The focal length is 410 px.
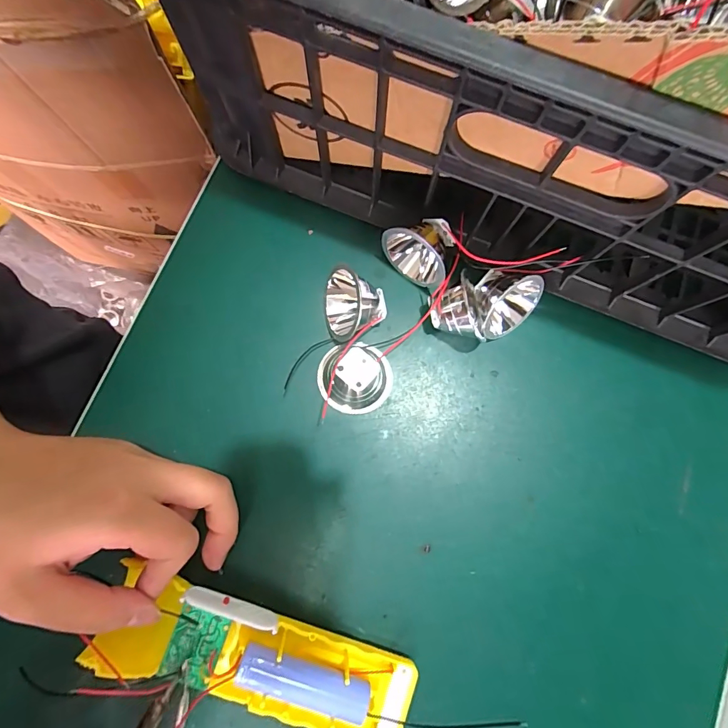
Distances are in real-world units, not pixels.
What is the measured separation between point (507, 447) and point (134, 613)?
0.706ft

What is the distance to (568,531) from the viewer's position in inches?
9.51

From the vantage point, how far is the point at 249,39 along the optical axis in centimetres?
18.4

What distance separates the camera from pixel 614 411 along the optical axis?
25.5cm

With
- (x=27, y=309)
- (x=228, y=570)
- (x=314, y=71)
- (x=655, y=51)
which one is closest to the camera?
(x=655, y=51)

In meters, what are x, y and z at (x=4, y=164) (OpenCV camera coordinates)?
(-0.441, -0.244, 0.513)

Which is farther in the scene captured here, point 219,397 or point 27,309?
point 27,309

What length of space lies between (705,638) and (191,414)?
1.065 ft

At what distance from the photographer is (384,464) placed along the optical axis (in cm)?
24.9

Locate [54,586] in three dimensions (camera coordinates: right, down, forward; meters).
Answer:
(-0.131, 0.095, 0.174)

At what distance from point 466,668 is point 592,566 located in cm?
9.4

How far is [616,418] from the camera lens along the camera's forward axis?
0.255 meters

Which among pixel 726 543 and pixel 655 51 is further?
pixel 726 543

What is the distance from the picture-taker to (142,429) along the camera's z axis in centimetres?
24.0

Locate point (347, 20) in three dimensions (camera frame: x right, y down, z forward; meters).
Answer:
(-0.005, -0.117, 0.142)

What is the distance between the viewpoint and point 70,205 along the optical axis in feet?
1.980

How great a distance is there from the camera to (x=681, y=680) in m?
0.227

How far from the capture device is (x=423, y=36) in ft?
0.455

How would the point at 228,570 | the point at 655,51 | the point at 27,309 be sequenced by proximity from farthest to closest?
1. the point at 27,309
2. the point at 228,570
3. the point at 655,51

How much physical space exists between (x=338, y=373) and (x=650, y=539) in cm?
20.9

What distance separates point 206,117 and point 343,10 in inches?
14.92

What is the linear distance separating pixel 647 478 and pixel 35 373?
0.446 m

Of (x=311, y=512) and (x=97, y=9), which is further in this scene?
(x=97, y=9)
